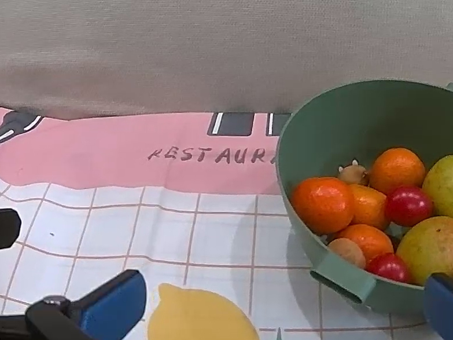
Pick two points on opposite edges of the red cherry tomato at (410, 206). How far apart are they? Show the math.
Real span ≈ 3.3 cm
Edges: (385, 206), (433, 206)
Apparent span = 433 - 385 = 48 px
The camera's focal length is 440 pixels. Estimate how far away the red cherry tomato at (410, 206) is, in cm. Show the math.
Distance = focal length × real span / apparent span = 440 × 3.3 / 48 = 30.2 cm
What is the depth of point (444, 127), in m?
0.345
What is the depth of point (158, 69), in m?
0.442
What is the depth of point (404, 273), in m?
0.241
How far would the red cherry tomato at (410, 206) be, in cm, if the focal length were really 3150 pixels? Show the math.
Distance = focal length × real span / apparent span = 3150 × 3.3 / 48 = 216.6 cm
